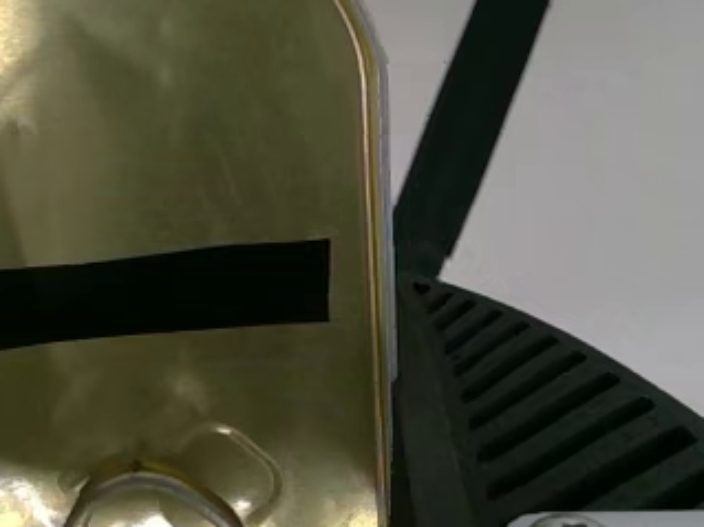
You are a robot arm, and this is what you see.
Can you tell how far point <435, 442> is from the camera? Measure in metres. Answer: 0.087
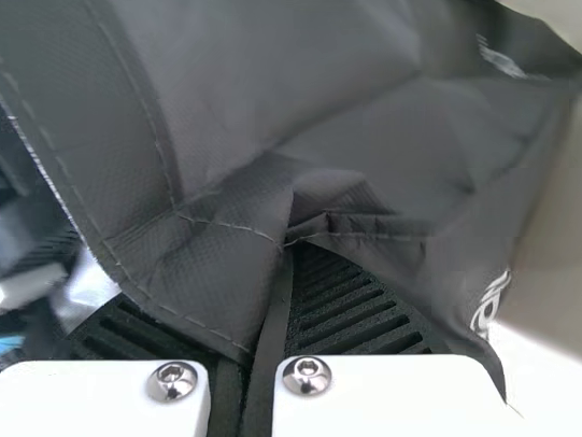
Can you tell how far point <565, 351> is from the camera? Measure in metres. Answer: 0.294
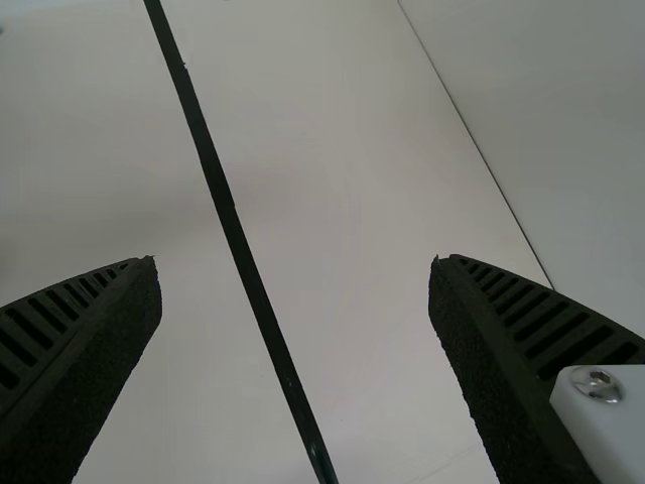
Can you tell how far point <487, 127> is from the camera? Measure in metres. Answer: 0.467
